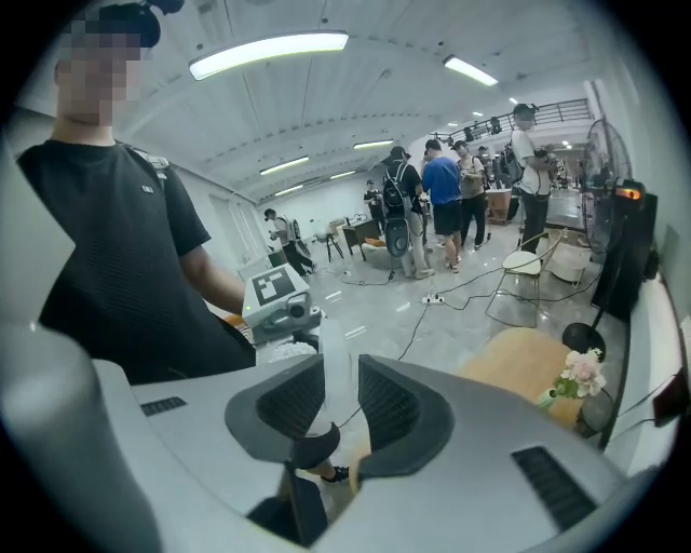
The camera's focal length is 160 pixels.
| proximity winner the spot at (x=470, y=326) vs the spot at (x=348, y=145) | spot at (x=470, y=326) |
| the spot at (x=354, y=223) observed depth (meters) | 3.32 |
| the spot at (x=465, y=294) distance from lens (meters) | 1.51 |
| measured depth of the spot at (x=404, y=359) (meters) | 1.16 |
